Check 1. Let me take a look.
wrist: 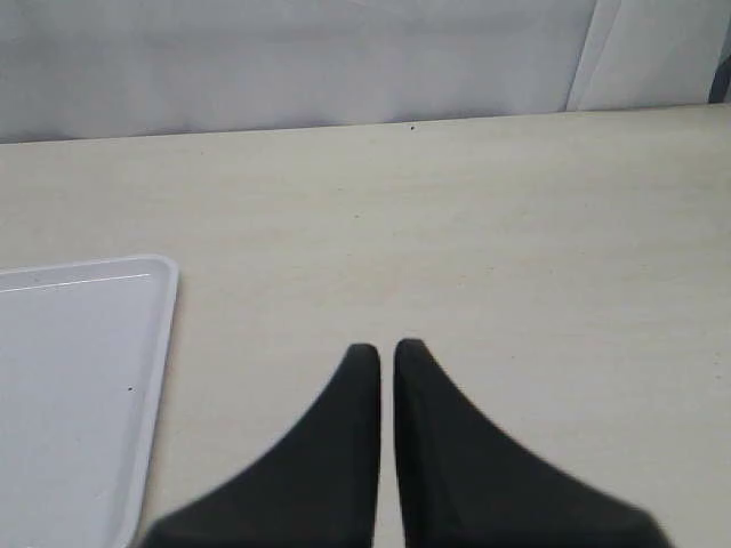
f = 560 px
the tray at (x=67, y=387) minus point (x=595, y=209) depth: -17 centimeters
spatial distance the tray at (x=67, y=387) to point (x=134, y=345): 5 centimeters
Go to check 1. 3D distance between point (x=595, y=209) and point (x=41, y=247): 51 centimeters
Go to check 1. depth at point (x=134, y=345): 40 centimeters
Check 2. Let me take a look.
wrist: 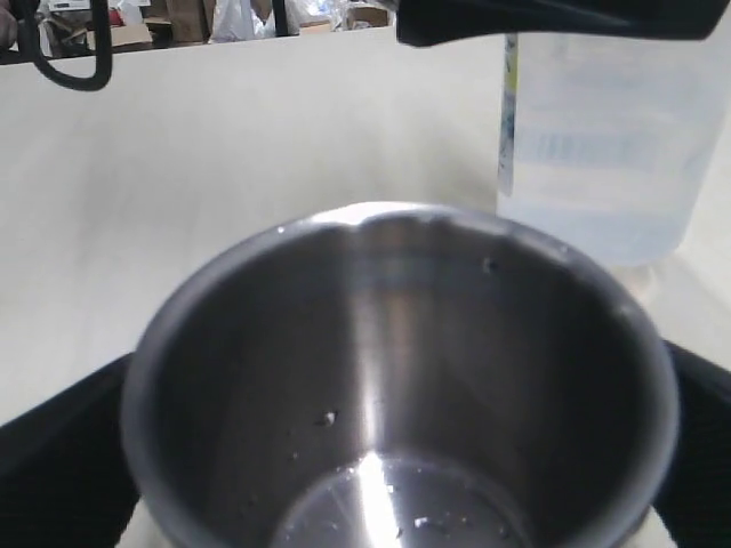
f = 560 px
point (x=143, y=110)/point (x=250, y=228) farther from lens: point (x=143, y=110)
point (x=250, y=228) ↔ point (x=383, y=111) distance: 15 centimeters
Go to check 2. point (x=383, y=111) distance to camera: 37 centimeters
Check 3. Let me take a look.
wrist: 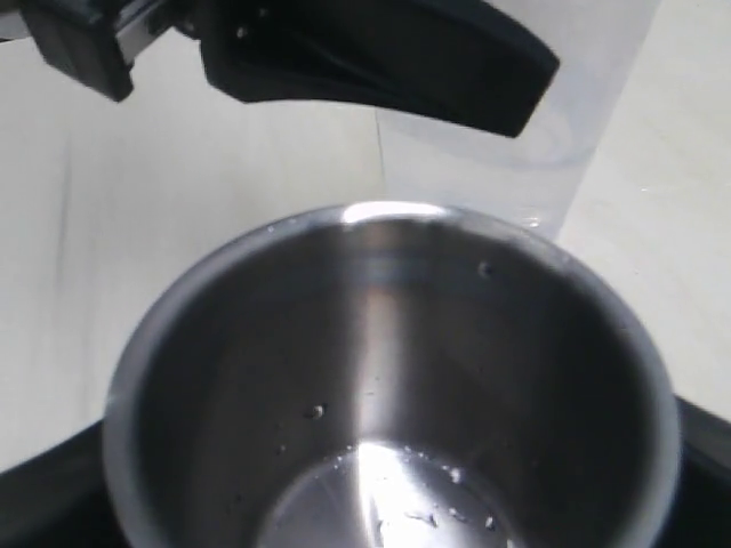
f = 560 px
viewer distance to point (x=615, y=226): 27 centimeters
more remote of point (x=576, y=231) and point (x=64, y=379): point (x=576, y=231)
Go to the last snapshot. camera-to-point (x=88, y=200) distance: 31 centimeters
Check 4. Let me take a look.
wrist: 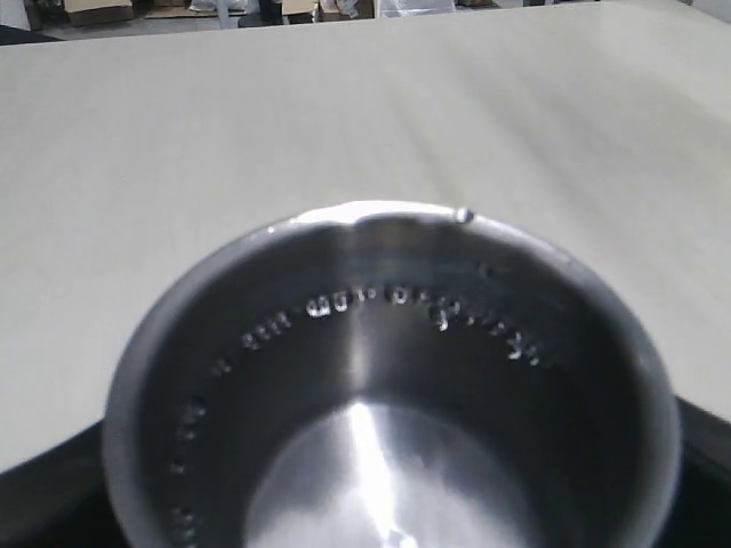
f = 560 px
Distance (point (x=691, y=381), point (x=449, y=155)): 18 centimeters
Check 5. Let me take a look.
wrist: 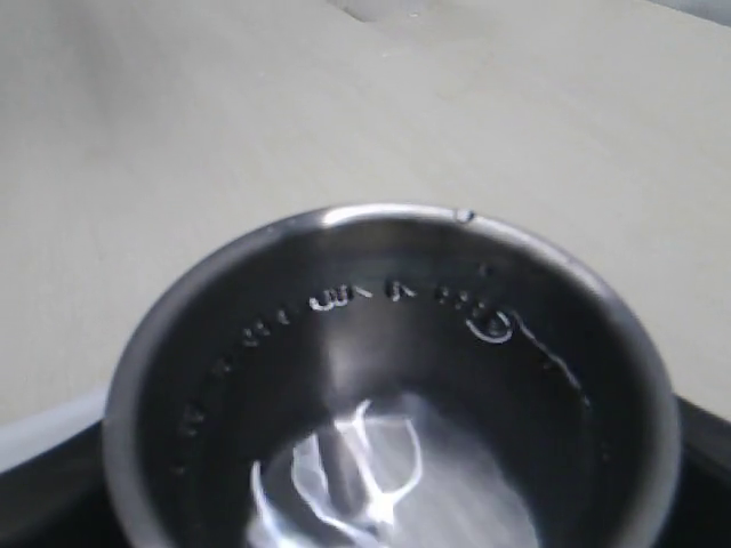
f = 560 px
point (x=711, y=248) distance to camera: 23 centimeters
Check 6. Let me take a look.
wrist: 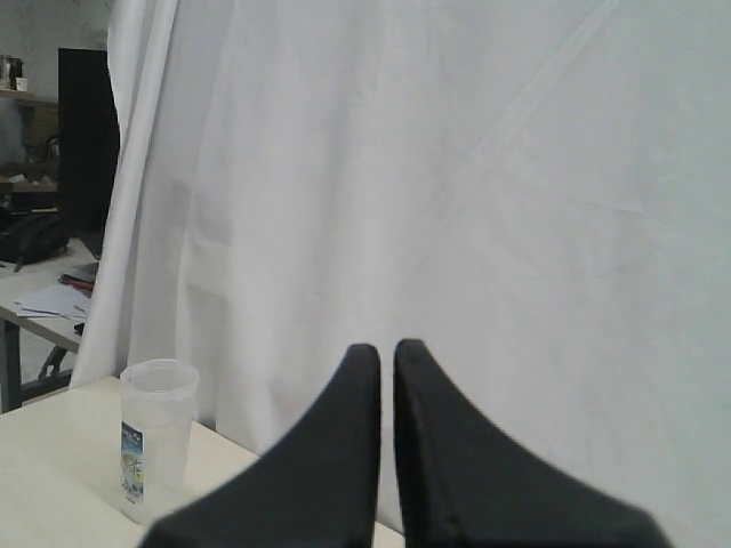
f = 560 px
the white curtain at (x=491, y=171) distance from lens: 67 centimeters
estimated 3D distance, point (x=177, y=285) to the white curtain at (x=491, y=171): 52 centimeters
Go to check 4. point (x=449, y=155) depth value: 33 centimeters
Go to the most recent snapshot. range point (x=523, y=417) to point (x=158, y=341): 60 centimeters
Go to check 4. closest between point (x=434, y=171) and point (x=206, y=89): point (x=434, y=171)
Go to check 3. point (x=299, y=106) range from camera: 37 centimeters
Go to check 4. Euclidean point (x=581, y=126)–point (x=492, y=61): 12 centimeters
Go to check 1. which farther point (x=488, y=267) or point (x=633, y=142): point (x=633, y=142)
